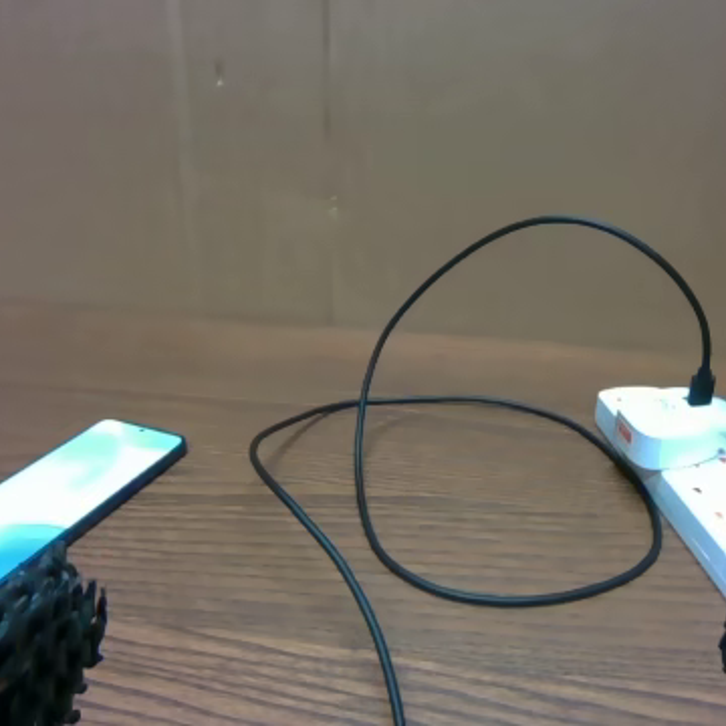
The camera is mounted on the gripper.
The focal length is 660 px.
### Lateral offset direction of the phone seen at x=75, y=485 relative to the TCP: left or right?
left

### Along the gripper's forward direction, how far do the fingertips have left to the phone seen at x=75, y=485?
25.5 centimeters

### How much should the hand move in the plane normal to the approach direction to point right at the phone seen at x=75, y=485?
left 21.8 centimeters, then down 16.2 centimeters

